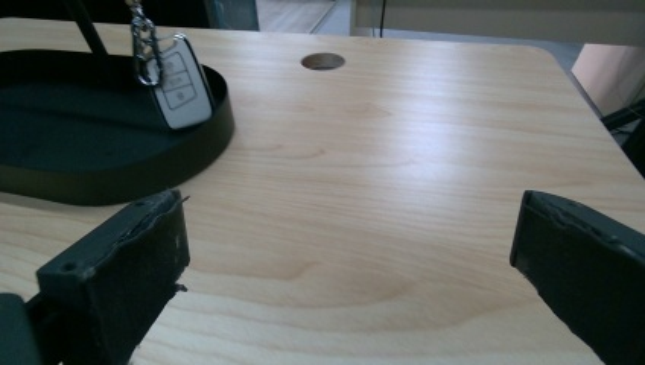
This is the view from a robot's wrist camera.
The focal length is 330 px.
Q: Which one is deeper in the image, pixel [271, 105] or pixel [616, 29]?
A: pixel [616, 29]
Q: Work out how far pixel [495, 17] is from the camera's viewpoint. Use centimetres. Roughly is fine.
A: ~131 cm
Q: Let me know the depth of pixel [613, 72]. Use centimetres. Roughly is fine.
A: ~148 cm
